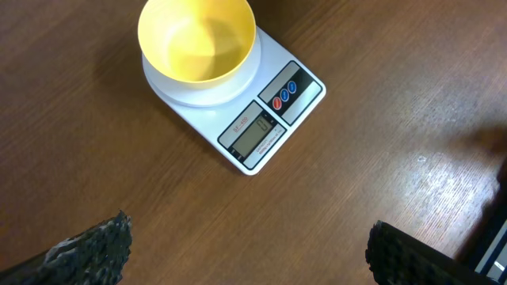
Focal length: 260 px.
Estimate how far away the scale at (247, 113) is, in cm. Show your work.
Actual size ≈ 15.2 cm
Edges: (191, 124), (269, 36)
Size in the image = √((269 - 191)² + (124 - 36)²) = 118 px
Distance = focal length × actual size / size in the image = 260 × 15.2 / 118 = 33.5 cm
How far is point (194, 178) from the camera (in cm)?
31.4
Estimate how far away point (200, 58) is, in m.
0.30
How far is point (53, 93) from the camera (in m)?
0.33
